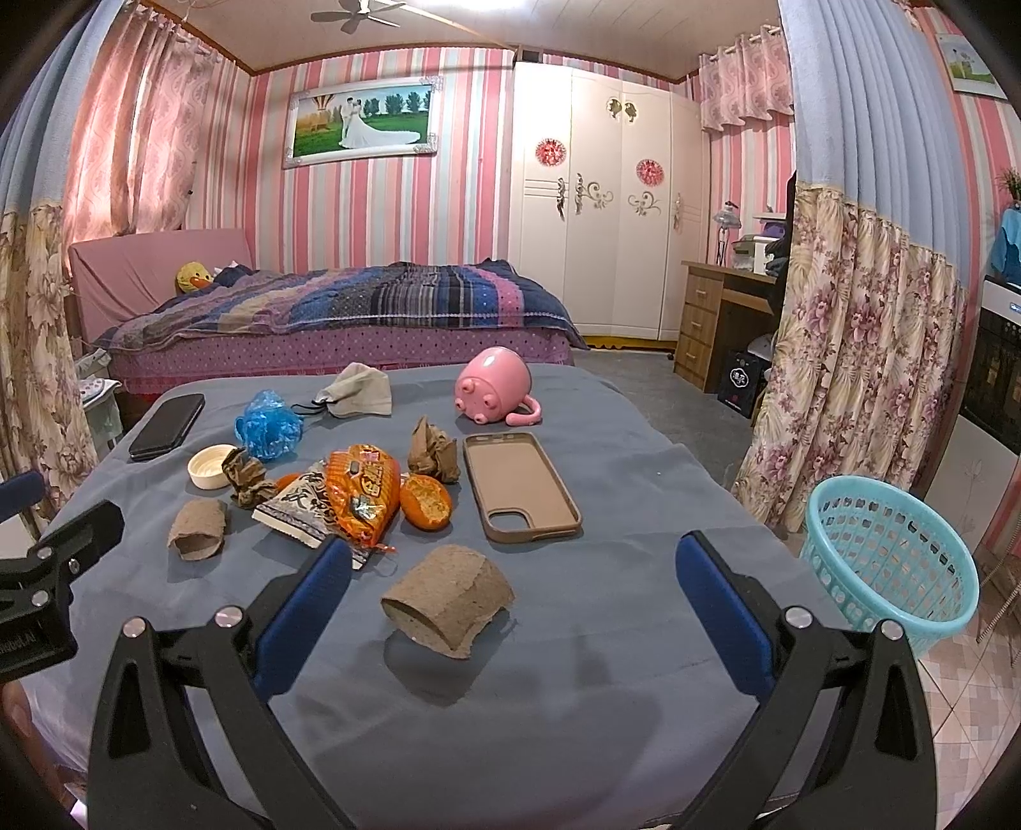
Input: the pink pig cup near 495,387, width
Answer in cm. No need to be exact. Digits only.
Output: 9
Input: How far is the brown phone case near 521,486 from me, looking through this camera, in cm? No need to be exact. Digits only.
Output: 34
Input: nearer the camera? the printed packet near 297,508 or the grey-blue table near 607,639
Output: grey-blue table
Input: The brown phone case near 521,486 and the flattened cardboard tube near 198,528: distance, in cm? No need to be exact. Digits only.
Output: 27
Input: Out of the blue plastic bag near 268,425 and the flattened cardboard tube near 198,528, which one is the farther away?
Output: blue plastic bag
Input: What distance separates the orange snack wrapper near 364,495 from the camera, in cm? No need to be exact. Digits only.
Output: 27
